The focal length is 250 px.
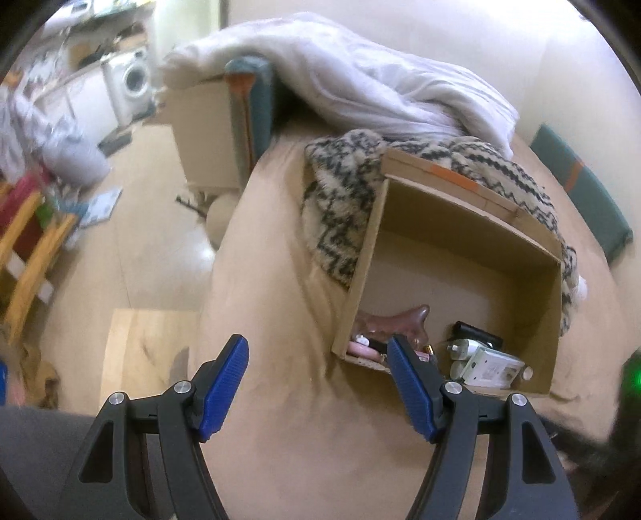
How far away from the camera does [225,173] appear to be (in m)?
0.794

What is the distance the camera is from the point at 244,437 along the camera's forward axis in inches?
8.41

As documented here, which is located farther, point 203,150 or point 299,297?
point 203,150

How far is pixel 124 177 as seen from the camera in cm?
113.6

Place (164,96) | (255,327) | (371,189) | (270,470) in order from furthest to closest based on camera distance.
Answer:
(164,96), (371,189), (255,327), (270,470)

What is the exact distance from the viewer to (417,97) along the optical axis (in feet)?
1.771

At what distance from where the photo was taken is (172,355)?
542 millimetres

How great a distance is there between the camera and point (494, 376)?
227mm

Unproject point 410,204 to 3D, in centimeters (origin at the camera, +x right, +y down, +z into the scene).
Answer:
(10.6, -7.8, 26.3)

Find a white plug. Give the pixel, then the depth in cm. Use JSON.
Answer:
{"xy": [460, 348], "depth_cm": 26.5}

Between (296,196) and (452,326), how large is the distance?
12.77 inches

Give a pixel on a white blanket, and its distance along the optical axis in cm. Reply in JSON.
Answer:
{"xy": [360, 80], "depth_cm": 40.5}

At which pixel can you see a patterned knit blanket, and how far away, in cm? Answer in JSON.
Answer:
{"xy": [340, 200], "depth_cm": 32.8}

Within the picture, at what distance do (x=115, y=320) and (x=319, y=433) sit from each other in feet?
2.371

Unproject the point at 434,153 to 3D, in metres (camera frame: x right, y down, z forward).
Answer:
(0.232, -0.235, 0.410)

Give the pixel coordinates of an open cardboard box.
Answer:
(516, 224)

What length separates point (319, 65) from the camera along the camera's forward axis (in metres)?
0.357

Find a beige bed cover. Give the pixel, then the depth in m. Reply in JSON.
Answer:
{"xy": [280, 280], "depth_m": 0.323}

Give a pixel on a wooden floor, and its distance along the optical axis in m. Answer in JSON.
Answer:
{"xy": [140, 248], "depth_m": 0.876}

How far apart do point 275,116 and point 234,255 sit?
1.217 ft

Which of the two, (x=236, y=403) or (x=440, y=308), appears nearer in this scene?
(x=236, y=403)

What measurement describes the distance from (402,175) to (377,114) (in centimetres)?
21.3

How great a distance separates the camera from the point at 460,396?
0.216 feet
